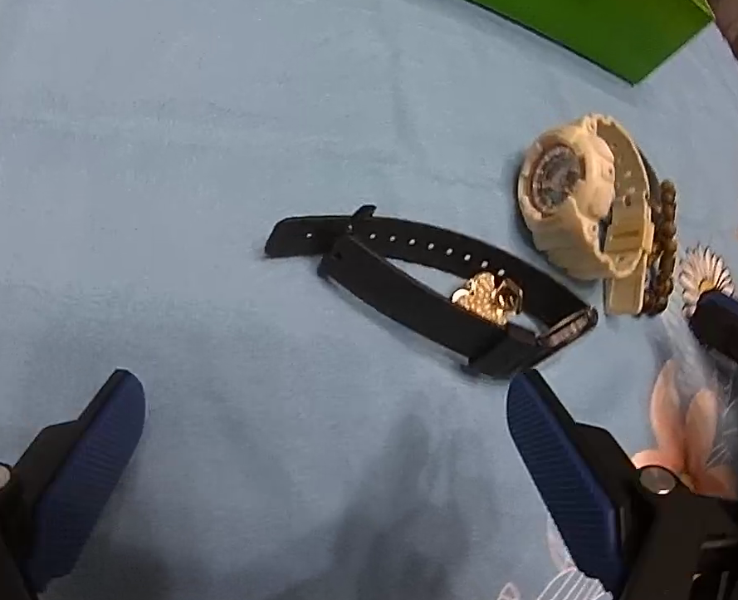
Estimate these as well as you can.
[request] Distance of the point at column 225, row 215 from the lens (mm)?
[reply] 143 millimeters.
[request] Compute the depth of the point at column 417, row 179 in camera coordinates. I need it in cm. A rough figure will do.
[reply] 17 centimeters.
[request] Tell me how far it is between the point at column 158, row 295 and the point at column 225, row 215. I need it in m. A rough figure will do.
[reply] 0.03 meters.
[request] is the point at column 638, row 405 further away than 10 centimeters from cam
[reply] Yep.
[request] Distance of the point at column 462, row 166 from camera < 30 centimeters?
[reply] Yep.
